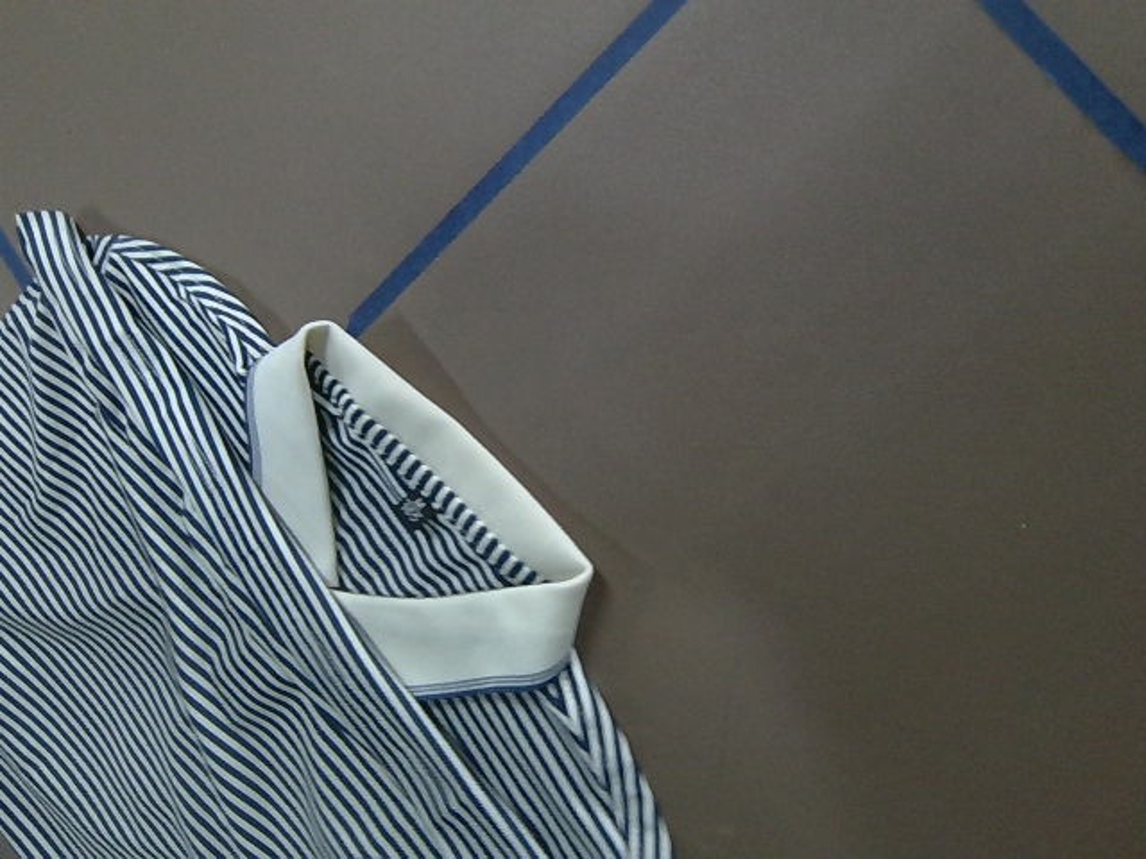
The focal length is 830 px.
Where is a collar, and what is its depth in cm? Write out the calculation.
Location: (507, 636)
Endpoints: (260, 358), (547, 678)
Size in the image = sqrt((547 - 260)^2 + (678 - 358)^2) = 430 px
True size: about 16.8 cm
Distance = focal length * true size / size in the image = 830 * 16.8 / 430 = 32.4 cm
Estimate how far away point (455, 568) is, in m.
0.321
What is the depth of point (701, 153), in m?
0.302
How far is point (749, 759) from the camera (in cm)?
29.9
